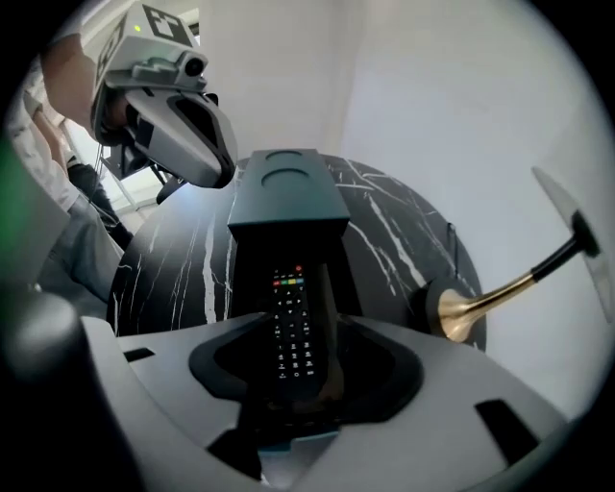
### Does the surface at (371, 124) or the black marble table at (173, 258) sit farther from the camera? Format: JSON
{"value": "surface at (371, 124)"}

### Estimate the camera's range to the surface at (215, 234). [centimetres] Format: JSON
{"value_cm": 23.3}

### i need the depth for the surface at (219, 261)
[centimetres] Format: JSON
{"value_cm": 20.4}

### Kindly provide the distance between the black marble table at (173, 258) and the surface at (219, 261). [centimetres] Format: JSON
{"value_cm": 9.6}

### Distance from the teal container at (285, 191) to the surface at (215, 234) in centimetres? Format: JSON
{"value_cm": 14.9}

